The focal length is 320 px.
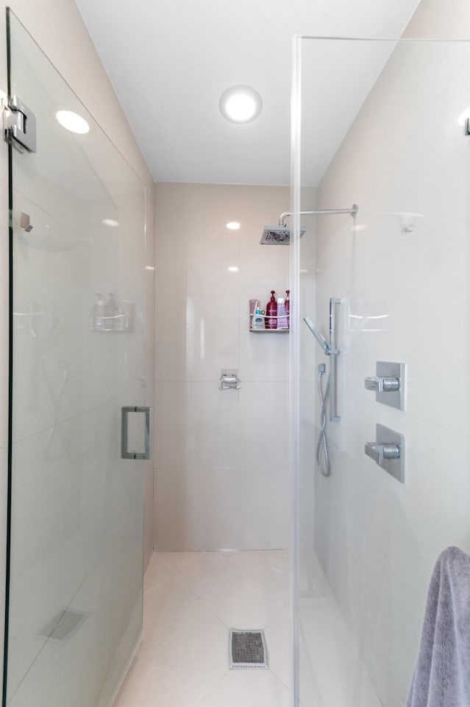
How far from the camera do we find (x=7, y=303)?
72 cm

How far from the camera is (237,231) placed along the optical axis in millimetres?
2160

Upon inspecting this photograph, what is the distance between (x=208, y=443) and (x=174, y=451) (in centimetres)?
23

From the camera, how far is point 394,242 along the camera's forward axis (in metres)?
0.91

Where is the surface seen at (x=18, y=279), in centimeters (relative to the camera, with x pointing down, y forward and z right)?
(-17, 73, -49)

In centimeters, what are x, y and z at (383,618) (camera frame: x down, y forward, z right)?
(76, 92, 42)

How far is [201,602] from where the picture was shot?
1.70 meters

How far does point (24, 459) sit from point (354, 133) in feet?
4.52

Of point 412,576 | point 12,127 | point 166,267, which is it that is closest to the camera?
point 12,127

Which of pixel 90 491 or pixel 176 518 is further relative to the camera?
pixel 176 518

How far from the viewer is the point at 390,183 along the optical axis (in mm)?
919

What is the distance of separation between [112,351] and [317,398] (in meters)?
0.74

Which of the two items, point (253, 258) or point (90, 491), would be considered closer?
point (90, 491)

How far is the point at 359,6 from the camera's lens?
41.2 inches

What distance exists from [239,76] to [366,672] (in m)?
2.12

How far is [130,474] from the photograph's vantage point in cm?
135

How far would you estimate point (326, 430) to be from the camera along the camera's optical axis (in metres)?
0.98

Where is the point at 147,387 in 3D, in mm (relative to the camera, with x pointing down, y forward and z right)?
(216, 2036, -552)

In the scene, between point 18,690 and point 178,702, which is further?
point 178,702

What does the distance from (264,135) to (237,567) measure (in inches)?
97.5

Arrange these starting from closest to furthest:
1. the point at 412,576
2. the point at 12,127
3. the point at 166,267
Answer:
1. the point at 12,127
2. the point at 412,576
3. the point at 166,267

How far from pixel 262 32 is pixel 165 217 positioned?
118cm

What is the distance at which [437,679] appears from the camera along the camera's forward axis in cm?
59
